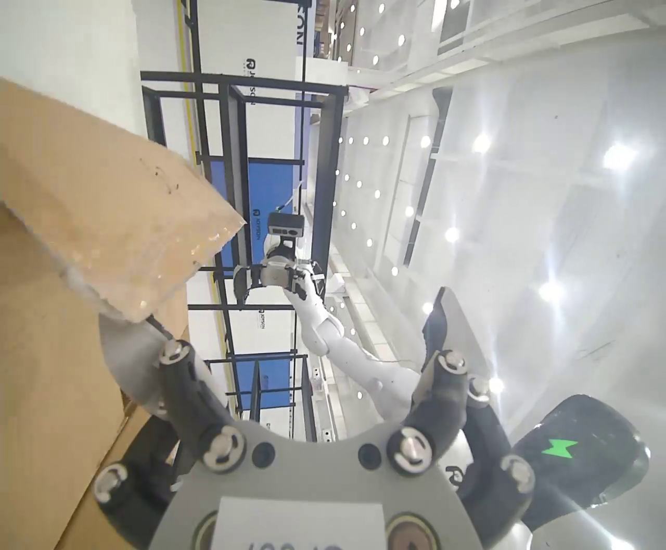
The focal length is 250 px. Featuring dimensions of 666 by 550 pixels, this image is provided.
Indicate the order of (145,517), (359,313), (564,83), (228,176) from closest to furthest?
(145,517) < (228,176) < (564,83) < (359,313)

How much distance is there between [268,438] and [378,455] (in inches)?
1.06

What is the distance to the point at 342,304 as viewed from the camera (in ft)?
22.048

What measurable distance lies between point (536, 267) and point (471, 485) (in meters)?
5.167

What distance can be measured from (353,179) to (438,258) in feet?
10.855

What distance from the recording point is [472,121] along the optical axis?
4316mm

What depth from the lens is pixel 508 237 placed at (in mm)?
4129

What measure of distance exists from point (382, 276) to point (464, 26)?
495.3 centimetres

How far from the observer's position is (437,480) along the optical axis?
54 millimetres

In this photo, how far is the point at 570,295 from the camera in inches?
141.98

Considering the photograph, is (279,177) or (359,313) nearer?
(279,177)

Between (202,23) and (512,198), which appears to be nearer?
(202,23)

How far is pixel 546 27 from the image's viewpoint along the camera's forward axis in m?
2.725

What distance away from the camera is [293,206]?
3058 mm

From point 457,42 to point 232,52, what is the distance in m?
3.889

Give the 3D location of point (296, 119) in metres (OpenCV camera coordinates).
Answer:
(-0.230, -1.718, 2.620)

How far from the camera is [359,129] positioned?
645.4 centimetres

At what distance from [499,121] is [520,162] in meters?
0.805

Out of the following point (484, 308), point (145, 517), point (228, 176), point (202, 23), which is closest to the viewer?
point (145, 517)

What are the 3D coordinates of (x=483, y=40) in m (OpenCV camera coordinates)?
(2.478, -3.594, 3.408)

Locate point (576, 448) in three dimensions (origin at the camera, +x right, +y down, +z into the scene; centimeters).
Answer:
(45.1, 29.5, 38.7)

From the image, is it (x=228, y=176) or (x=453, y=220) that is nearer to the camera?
(x=228, y=176)

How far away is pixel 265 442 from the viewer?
0.199ft
